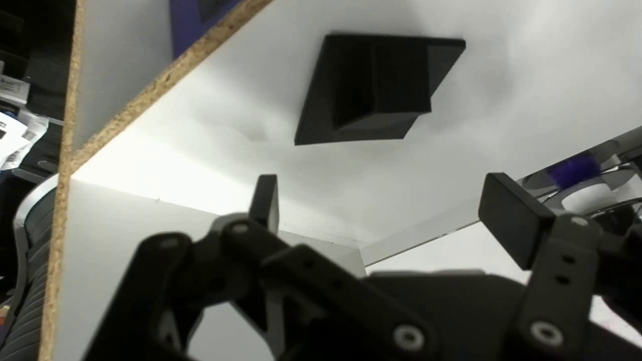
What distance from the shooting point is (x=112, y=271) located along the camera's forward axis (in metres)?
0.183

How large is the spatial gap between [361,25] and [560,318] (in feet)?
0.383

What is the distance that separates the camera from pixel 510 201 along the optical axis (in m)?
0.143

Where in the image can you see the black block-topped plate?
[378,87]

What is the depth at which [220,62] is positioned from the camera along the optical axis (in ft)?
0.473

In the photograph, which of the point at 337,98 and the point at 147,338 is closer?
the point at 147,338

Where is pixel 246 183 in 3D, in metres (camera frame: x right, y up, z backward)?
(-0.051, -0.004, -0.237)

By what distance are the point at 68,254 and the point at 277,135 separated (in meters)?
0.114

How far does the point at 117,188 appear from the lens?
0.679 feet

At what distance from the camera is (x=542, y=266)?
0.089 m

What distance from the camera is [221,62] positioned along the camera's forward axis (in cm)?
14.4

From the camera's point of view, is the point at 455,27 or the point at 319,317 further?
the point at 455,27

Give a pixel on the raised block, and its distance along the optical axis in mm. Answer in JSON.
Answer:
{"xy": [401, 75], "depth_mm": 152}

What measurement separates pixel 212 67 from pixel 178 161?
0.073 meters

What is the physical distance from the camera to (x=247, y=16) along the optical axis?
130 millimetres

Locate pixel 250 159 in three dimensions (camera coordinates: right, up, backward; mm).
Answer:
(-43, 10, -213)

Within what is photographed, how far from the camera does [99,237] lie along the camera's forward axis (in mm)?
186

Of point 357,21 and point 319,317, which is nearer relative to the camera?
point 319,317

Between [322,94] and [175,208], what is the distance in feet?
0.427
